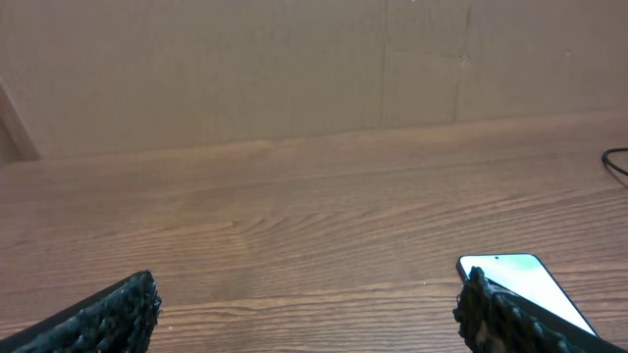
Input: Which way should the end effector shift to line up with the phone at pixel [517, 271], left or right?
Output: Right.
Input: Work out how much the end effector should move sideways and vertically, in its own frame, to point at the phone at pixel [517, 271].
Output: To line the gripper up with the phone at pixel [517, 271] in its own frame, it should move 186 millimetres to the right and 132 millimetres down.
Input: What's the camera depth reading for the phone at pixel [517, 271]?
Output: The phone at pixel [517, 271] sits about 289 millimetres away.
